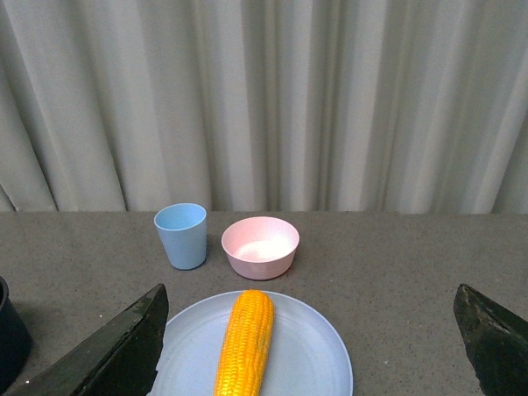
> If a scanner read this picture from top to bottom, which of the cup or the corn would get scanned last?
1: the corn 2: the cup
1
> Suppose the lens faces north horizontally: is the cup more to the east or west of the image centre?
1: east 2: west
2
> If a tag for the gripper must sit beside it facing the cup, should it go on the gripper's right or left side?
1: left 2: right
1
